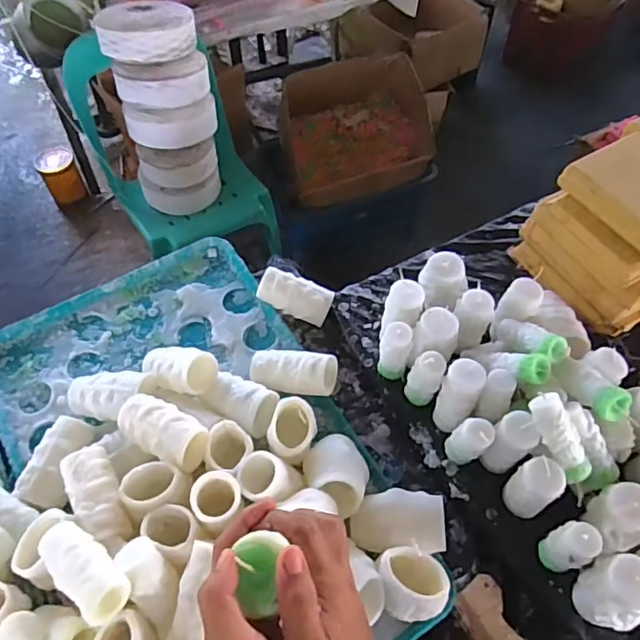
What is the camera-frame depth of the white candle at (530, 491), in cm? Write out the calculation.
Edge pixels: (507, 508), (560, 466)
Physical size across the view ≈ 8.2 cm
Size in the image = √((560 − 507)² + (508 − 466)²) = 68 px
Focal length ≈ 560 px
Depth = focal length × physical size / size in the image = 560 × 8.2 / 68 = 67.5 cm
